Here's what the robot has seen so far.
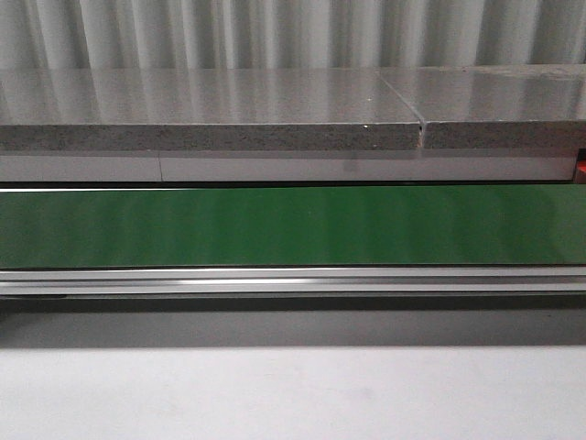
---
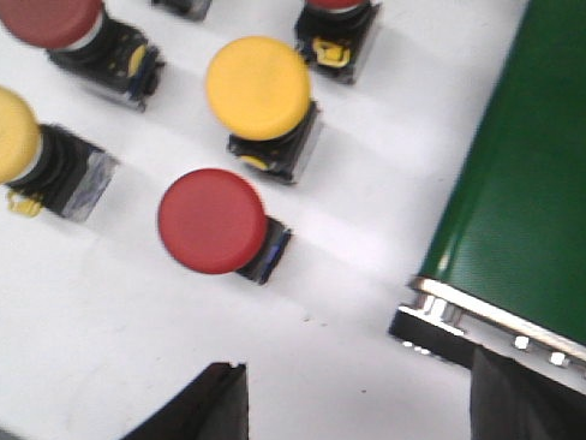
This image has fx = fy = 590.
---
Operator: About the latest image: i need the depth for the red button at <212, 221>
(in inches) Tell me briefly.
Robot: Estimated at 8.2in.
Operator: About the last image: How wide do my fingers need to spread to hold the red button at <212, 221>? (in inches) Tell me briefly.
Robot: I'd put it at 1.5in.
